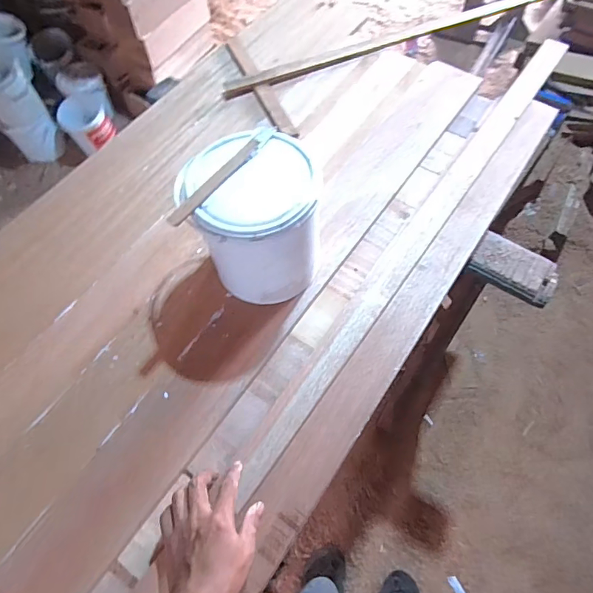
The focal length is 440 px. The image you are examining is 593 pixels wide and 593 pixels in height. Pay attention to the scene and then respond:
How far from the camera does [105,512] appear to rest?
58.9cm

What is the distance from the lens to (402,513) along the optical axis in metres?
1.256

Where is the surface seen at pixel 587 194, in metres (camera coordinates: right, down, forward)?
(1.031, -0.361, 1.519)

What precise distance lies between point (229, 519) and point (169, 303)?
351 mm

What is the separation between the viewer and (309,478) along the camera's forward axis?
0.594 metres

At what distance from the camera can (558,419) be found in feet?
4.426

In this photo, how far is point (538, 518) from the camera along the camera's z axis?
1.242 meters

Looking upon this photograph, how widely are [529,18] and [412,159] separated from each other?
202.4 cm

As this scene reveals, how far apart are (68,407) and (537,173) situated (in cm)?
158.3

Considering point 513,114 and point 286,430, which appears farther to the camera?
point 513,114

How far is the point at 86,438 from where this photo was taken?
627 millimetres

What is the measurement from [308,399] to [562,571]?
3.476 ft

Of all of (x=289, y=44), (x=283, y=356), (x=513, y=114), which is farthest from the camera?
(x=289, y=44)

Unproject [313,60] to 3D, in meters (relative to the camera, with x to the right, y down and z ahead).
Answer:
(0.038, -0.516, 0.965)

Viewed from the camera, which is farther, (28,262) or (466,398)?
(466,398)

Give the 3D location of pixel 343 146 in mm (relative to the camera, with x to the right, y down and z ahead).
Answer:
(92, -292, 858)

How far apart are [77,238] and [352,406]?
0.552 m

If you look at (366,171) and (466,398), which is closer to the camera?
(366,171)

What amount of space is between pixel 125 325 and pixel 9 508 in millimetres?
282

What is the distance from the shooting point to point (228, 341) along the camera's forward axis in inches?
27.39

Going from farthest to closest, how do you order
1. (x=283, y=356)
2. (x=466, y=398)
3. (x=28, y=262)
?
(x=466, y=398)
(x=28, y=262)
(x=283, y=356)

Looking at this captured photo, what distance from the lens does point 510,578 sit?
1159 millimetres

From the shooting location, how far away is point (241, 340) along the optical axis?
2.285ft
